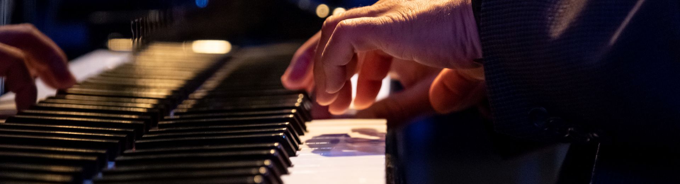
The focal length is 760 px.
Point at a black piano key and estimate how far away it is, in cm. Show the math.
Position in the image: (194, 166)
Endpoints: (102, 172), (287, 169)
Apparent span = √((287 − 102)² + (172 − 169)²) = 185 px
Physical span ≈ 9.0 cm
Depth = focal length × physical span ÷ apparent span = 760 × 9.0 ÷ 185 = 37.0 cm
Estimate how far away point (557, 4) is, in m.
0.391
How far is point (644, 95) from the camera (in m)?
0.386
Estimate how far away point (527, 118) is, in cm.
41.0
